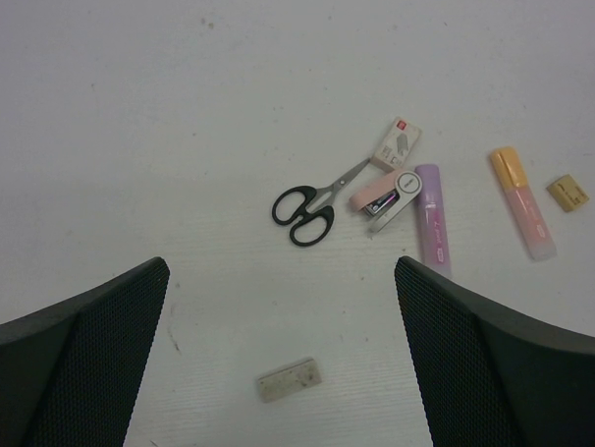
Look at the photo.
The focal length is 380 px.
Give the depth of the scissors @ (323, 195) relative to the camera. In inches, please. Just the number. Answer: 15
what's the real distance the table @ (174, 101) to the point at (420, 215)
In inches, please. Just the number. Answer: 11
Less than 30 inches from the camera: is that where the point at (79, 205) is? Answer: yes
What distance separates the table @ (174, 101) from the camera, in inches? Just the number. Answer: 16
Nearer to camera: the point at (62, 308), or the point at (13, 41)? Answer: point at (62, 308)
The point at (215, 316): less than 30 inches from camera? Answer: yes
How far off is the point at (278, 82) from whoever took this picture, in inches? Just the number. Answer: 16
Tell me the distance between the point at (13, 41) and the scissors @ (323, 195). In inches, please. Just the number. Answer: 15
